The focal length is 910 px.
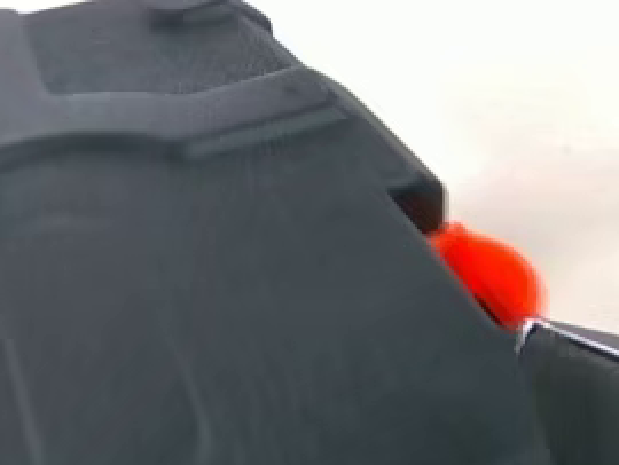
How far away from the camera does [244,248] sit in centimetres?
16.7

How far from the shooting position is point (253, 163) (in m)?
0.19

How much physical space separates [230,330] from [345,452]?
0.03 meters

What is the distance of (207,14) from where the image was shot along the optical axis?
23.5 centimetres

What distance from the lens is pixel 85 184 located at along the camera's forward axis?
178 millimetres

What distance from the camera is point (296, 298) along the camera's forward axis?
157 millimetres

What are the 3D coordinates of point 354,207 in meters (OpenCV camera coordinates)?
(0.008, -0.005, 0.178)

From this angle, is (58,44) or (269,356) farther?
(58,44)

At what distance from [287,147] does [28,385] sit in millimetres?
77

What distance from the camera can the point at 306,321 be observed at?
0.499 feet

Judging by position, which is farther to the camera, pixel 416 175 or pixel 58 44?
pixel 58 44

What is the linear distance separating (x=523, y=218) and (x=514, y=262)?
0.07m

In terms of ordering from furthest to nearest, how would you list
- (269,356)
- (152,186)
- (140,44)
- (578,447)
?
(140,44)
(152,186)
(269,356)
(578,447)

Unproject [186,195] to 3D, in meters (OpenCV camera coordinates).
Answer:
(-0.024, -0.007, 0.178)

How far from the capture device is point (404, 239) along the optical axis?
171 mm

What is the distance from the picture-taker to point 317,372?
0.467ft

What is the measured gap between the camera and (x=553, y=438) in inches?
3.97

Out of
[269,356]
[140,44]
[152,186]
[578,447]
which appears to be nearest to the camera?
[578,447]

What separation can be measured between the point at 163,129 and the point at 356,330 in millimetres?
68

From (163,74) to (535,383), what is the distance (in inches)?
5.25

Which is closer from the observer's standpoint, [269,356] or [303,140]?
[269,356]

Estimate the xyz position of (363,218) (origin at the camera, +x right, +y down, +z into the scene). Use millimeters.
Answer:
(10, -2, 176)
